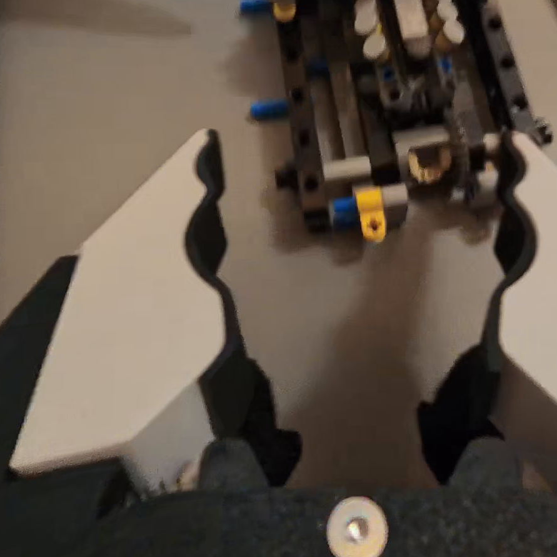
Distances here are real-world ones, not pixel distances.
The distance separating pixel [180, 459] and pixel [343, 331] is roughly 10.5 cm.
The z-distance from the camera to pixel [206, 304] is 8.5 cm.
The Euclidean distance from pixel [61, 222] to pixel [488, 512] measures 17.9 cm.
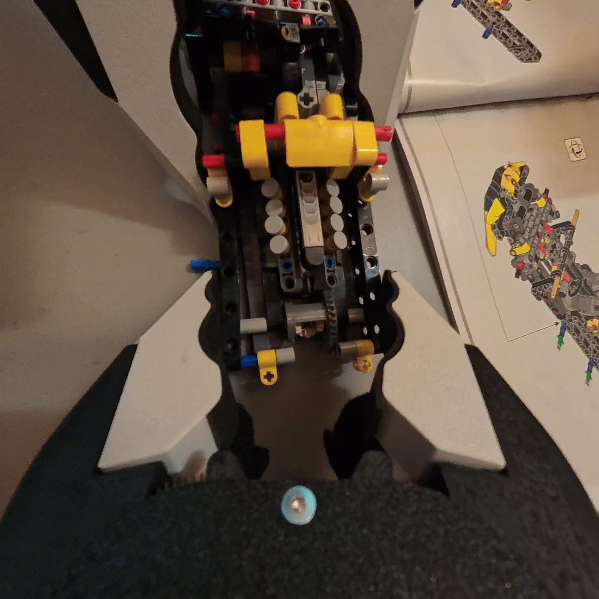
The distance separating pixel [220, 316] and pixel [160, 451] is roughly 7.4 cm.
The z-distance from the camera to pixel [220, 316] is 13.1 cm.
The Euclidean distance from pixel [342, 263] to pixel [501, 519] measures 11.7 cm.
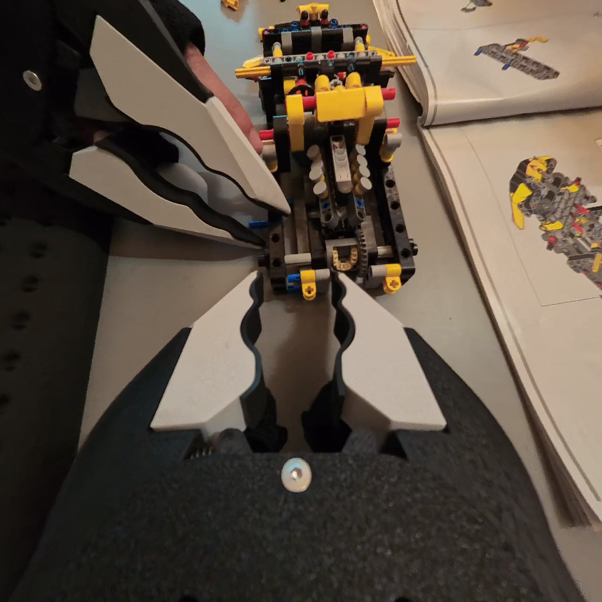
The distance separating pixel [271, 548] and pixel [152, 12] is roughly 16.3 cm.
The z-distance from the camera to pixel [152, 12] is 9.3 cm.
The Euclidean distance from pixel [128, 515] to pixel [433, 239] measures 19.5 cm.
